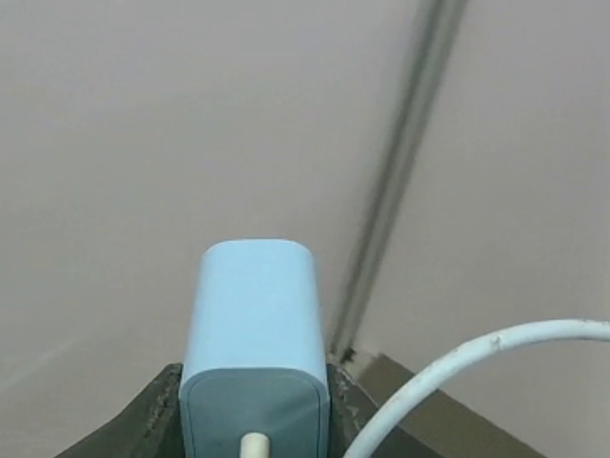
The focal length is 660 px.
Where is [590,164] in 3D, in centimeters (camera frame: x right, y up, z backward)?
(25.6, 5.7, -62.1)

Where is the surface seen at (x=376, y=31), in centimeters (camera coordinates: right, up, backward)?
(6.0, 16.9, -59.1)

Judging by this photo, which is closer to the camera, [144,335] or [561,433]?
[144,335]

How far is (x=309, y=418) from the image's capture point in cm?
12.0

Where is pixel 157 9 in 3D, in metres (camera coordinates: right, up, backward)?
(-0.083, 0.122, -0.375)

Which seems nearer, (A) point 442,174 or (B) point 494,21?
(B) point 494,21

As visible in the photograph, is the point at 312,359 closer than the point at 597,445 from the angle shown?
Yes

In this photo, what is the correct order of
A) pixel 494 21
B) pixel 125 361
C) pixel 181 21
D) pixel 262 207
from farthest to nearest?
pixel 494 21 > pixel 262 207 > pixel 125 361 > pixel 181 21

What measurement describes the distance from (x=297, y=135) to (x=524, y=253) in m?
0.287

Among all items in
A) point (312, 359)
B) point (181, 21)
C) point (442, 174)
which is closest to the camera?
point (312, 359)

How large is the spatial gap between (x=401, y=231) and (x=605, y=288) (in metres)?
0.222

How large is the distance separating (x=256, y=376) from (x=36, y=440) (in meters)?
0.407

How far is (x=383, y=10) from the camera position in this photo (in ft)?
1.922

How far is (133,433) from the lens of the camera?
0.319 feet

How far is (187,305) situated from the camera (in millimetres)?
544

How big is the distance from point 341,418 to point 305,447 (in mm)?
15

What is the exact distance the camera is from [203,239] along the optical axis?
20.36 inches

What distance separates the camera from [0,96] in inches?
12.45

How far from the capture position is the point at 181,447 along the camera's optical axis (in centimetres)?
11.9

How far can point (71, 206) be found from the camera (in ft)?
1.262

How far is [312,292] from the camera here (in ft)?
0.474

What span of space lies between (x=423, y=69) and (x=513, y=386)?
0.379m

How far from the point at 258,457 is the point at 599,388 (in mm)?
687
